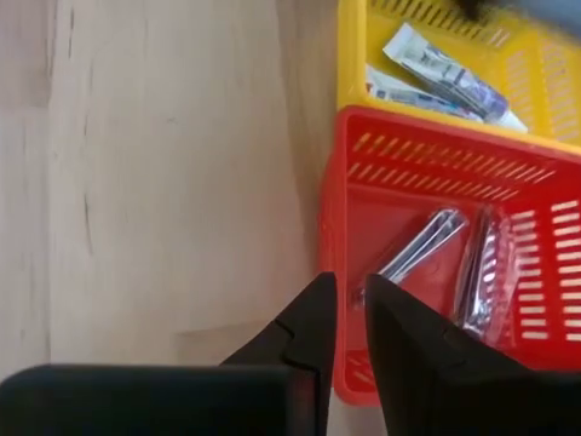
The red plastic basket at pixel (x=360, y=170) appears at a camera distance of 19.7 cm.
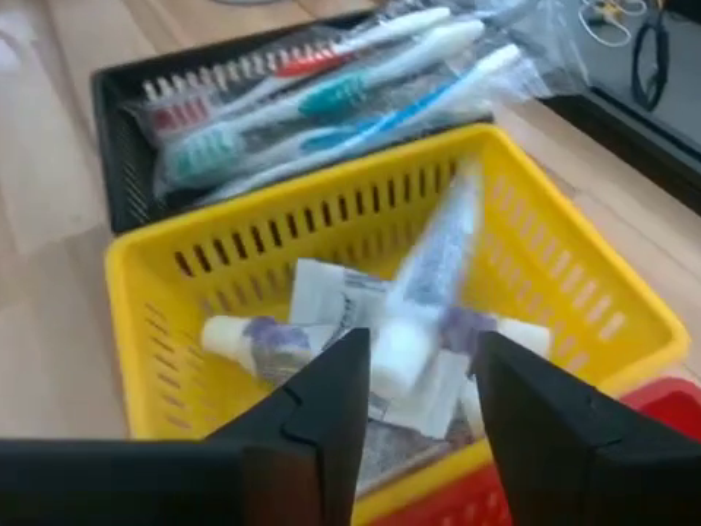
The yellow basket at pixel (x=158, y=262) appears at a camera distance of 17.2 cm.
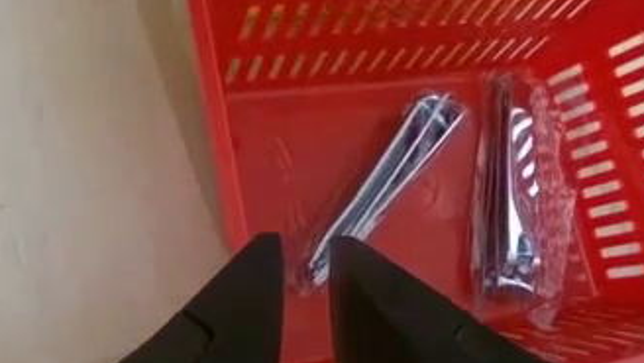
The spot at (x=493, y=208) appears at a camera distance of 21.8 cm.
